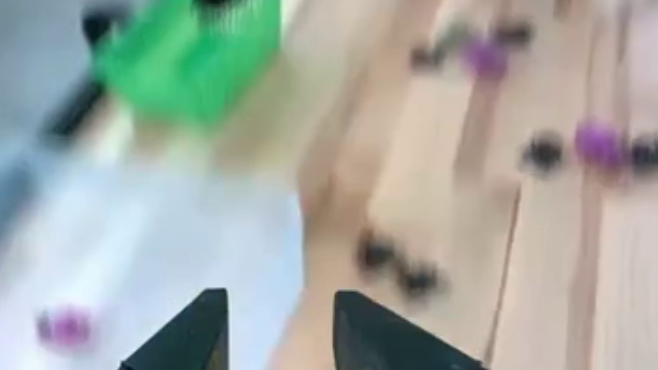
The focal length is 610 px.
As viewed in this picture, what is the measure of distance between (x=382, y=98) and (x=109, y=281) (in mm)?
242

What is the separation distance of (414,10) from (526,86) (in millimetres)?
137

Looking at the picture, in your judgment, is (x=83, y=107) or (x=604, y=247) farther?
(x=83, y=107)

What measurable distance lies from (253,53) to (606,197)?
11.05 inches

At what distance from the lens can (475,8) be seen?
0.533 metres

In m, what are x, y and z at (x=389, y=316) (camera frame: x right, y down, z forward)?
(0.009, 0.020, 0.095)

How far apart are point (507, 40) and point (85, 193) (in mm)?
348

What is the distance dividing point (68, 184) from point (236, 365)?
22.8cm

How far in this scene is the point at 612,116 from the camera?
0.426m

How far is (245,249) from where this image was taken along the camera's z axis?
39.3 centimetres

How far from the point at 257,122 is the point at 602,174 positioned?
0.239 m

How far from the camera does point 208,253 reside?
15.51 inches

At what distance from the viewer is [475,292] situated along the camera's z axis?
0.350m

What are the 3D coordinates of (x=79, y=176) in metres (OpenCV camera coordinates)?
(-0.203, -0.007, 0.468)

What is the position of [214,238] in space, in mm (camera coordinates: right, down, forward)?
(-78, 36, 403)

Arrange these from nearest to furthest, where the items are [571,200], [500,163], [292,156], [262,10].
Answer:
[571,200], [500,163], [292,156], [262,10]

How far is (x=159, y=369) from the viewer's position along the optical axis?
0.231 feet

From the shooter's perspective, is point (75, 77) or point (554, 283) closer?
point (554, 283)

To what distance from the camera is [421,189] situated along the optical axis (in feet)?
1.333

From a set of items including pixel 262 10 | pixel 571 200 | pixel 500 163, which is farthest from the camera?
pixel 262 10

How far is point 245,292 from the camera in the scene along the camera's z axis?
1.210ft

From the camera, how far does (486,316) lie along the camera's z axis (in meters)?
0.339

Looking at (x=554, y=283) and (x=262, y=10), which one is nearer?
(x=554, y=283)
